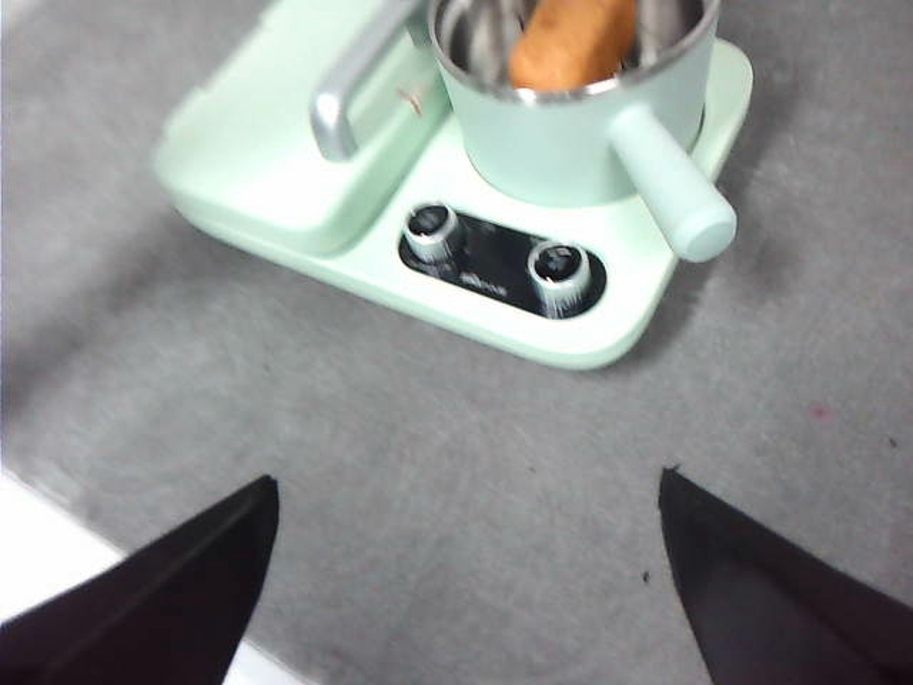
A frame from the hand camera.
### Quick sanity check: is the potato at (574,43) closer than 0.49 m to the end effector tips?
(a) Yes
(b) No
a

